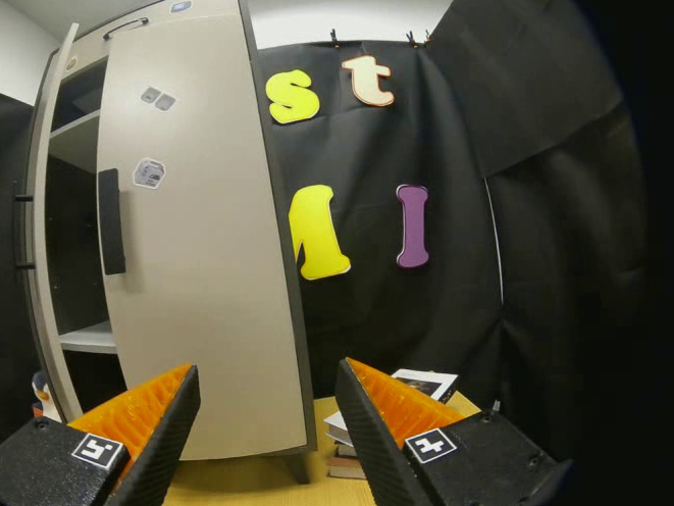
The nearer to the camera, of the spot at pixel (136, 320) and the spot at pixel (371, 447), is the spot at pixel (371, 447).
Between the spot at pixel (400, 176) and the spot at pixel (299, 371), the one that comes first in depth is the spot at pixel (299, 371).
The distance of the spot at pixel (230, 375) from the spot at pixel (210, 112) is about 37 cm.
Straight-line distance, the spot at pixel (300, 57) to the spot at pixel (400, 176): 57 cm.
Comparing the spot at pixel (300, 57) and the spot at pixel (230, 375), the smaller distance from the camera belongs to the spot at pixel (230, 375).
